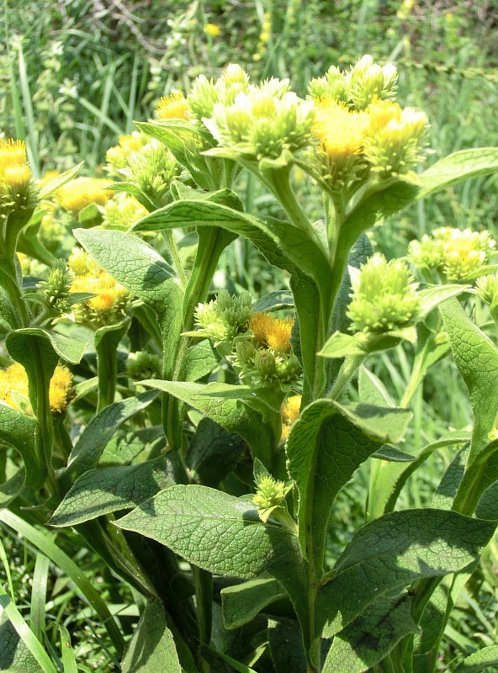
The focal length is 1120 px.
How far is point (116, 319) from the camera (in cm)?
57.5
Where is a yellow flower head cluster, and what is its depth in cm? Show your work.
Position in the image: (102, 289)
Opposite edges: (74, 250), (113, 323)
Apparent span = sqrt((113 - 74)^2 + (323 - 250)^2) = 83 px
Real span: about 4.2 cm
Depth = focal length * real span / apparent span = 1120 * 4.2 / 83 = 56.7 cm
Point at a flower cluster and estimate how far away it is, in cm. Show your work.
Position in the image: (363, 126)
Opposite edges: (350, 69), (380, 177)
Apparent span = sqrt((380 - 350)^2 + (177 - 69)^2) = 112 px
Real span: about 4.1 cm
Depth = focal length * real span / apparent span = 1120 * 4.1 / 112 = 41.0 cm
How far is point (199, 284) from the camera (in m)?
0.514
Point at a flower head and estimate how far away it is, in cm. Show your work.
Position in the image: (383, 296)
Opposite edges: (373, 332), (394, 259)
Apparent span = sqrt((394 - 373)^2 + (332 - 259)^2) = 76 px
Real span: about 2.8 cm
Depth = focal length * real span / apparent span = 1120 * 2.8 / 76 = 41.3 cm
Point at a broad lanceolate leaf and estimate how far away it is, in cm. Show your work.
Position in the image: (222, 537)
Opposite edges: (143, 502), (304, 573)
Apparent span = sqrt((304 - 143)^2 + (573 - 502)^2) = 176 px
Real span: about 7.4 cm
Depth = focal length * real span / apparent span = 1120 * 7.4 / 176 = 47.1 cm
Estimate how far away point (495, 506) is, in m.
0.521
